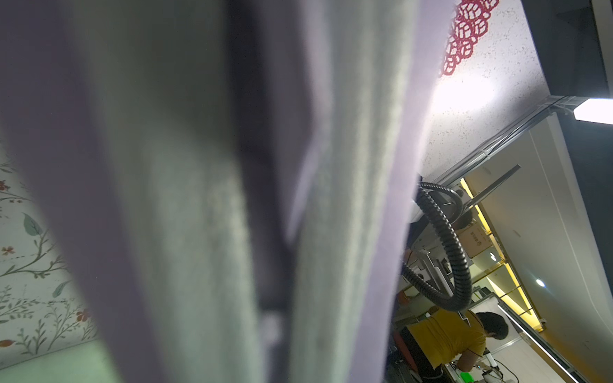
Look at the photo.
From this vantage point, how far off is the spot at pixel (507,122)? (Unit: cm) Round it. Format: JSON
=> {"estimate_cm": 73}
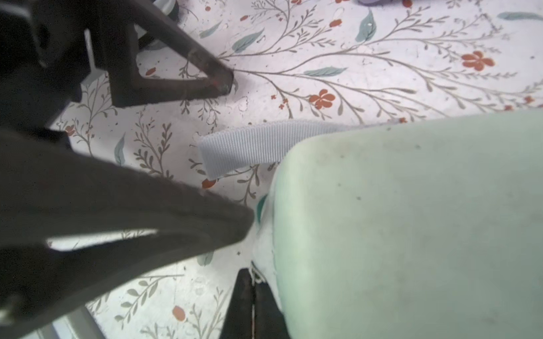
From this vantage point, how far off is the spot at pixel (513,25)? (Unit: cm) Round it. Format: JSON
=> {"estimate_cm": 14}
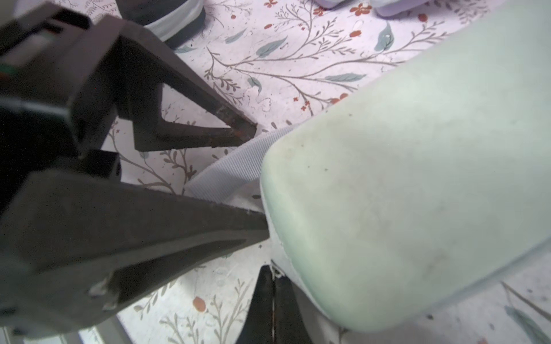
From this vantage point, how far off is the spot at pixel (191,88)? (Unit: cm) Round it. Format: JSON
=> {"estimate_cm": 11}
